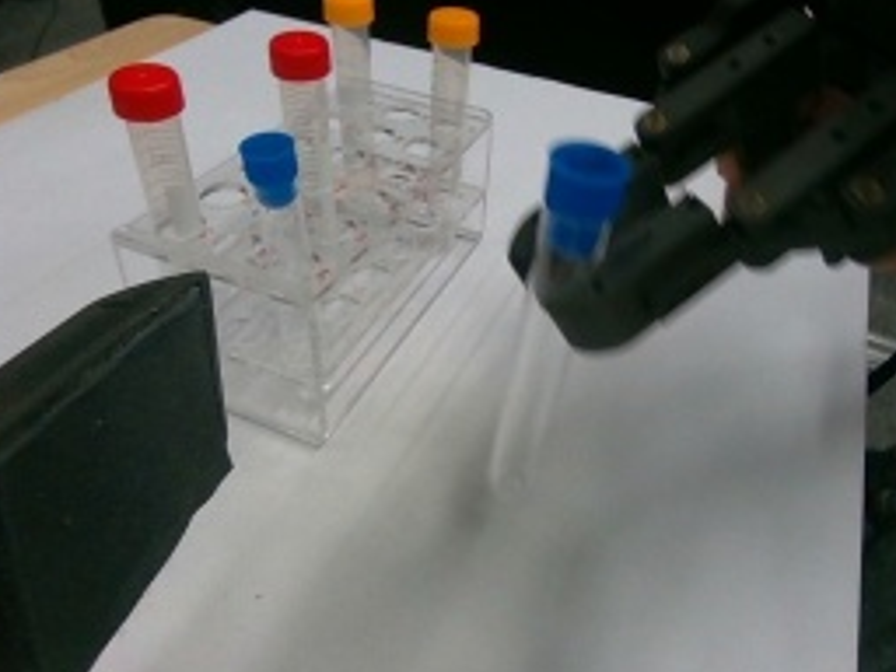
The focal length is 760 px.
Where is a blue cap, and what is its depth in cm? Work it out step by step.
Position in the image: (589, 169)
Endpoints: (589, 141), (589, 253)
Apparent size = 253 - 141 = 112 px
Physical size ≈ 2.3 cm
Distance = focal length · physical size / apparent size = 760 · 2.3 / 112 = 15.6 cm
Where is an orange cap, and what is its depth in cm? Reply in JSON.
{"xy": [453, 19], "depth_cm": 32.1}
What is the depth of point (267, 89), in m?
0.518
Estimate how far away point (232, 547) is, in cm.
24.9
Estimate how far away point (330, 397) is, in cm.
30.3
